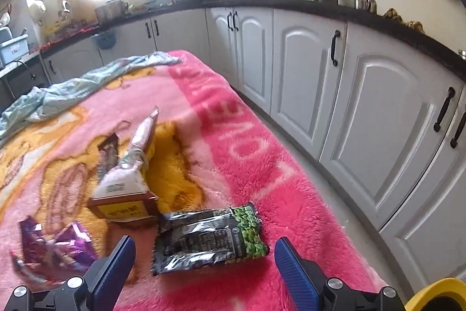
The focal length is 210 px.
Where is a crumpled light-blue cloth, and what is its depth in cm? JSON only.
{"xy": [44, 103], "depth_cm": 36.8}
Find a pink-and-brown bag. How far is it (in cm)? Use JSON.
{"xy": [127, 182], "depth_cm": 15.6}
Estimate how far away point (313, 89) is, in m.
0.680
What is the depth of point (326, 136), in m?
0.718
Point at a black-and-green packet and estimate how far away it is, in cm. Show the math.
Location: (210, 237)
Edge pixels: (155, 245), (261, 230)
Apparent size = √((261 - 155)² + (245 - 230)²) = 107 px
Real size ≈ 7.7 cm
Distance = focal length · real size / apparent size = 210 · 7.7 / 107 = 15.1 cm
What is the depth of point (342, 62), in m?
0.481
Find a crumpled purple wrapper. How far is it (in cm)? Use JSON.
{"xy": [52, 251], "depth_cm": 12.8}
